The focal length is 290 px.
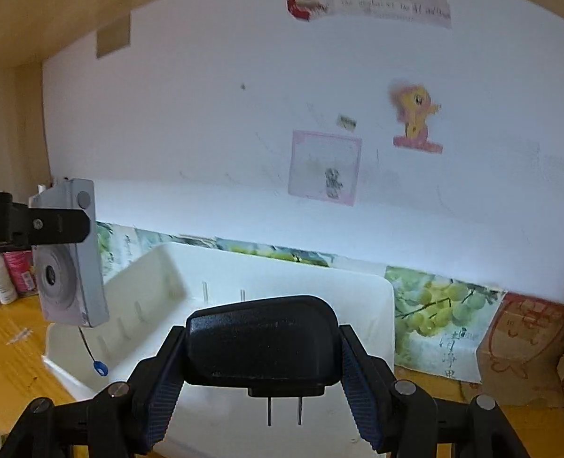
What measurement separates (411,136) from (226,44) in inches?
8.62

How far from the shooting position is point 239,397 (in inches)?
10.15

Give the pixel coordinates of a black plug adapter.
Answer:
(263, 342)

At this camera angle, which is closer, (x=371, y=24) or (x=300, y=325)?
(x=300, y=325)

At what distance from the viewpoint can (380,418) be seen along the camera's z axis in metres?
0.06

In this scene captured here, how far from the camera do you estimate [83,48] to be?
1.087 feet

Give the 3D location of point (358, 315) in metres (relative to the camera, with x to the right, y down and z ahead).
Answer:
(0.094, 0.103, 0.332)

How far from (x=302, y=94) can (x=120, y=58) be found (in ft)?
0.91

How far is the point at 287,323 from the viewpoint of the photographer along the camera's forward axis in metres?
0.10

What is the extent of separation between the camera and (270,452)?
0.20m

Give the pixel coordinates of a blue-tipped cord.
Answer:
(99, 366)

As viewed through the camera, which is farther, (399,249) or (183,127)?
(183,127)

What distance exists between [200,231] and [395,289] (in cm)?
25.6

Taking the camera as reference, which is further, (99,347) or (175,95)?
(175,95)

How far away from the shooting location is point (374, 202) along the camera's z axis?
0.29 m

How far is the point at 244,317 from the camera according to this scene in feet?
0.34

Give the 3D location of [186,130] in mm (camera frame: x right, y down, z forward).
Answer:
(-116, -124, 332)

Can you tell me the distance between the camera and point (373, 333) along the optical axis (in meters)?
0.31

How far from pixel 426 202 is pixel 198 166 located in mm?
264
